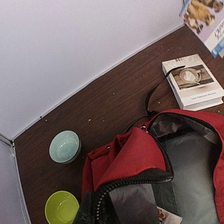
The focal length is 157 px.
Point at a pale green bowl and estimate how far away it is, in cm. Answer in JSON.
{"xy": [65, 146], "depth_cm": 51.5}
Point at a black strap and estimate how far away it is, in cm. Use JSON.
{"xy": [148, 99], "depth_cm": 51.2}
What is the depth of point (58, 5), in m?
0.452
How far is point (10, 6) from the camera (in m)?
0.384
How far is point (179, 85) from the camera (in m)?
0.452
